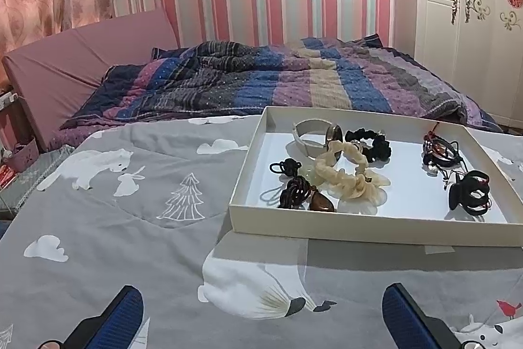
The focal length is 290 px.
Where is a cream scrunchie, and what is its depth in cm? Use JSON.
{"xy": [349, 187], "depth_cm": 28.8}
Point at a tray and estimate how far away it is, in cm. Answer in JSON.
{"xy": [254, 196], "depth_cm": 31.6}
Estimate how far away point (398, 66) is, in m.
1.604
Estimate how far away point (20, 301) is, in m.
0.206
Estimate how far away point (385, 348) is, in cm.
17.7
